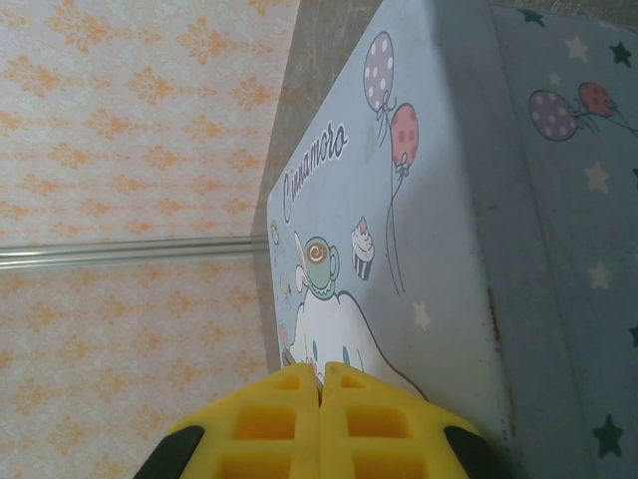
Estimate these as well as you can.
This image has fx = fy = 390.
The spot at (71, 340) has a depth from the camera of 0.723 meters.
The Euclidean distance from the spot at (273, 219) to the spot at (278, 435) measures 0.145 meters.
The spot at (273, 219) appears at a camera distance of 0.209 meters.
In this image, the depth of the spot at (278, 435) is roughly 0.072 meters.
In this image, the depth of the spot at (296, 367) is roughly 0.086 meters.
